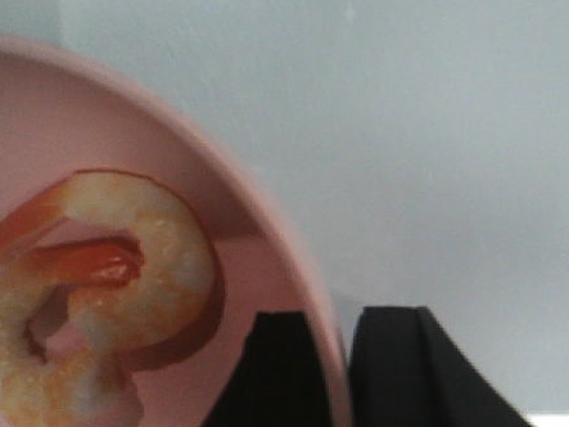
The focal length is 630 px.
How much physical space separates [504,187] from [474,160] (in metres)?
0.012

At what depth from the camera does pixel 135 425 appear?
6.24 inches

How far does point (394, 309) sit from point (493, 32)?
120 millimetres

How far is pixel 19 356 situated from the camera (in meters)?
0.159

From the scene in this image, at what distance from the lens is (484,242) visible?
19.3cm

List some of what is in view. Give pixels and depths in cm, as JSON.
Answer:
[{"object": "bowl", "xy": [258, 272], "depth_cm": 14.9}]

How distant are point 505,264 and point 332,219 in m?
0.056

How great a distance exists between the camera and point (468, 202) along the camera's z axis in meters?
0.194

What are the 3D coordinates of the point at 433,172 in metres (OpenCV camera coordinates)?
(0.047, -0.013, 0.197)

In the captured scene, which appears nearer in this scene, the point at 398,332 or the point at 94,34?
the point at 398,332

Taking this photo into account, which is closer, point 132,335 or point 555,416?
point 132,335

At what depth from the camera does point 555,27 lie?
0.188 m

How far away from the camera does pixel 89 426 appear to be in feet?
0.519

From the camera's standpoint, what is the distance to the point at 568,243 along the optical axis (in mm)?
187

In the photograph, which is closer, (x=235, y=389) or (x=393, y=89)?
(x=235, y=389)

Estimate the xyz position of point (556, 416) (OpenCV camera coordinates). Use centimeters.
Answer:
(8.1, 6.0, 18.6)

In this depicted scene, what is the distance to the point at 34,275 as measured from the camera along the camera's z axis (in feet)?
0.512

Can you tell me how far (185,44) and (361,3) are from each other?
0.061m
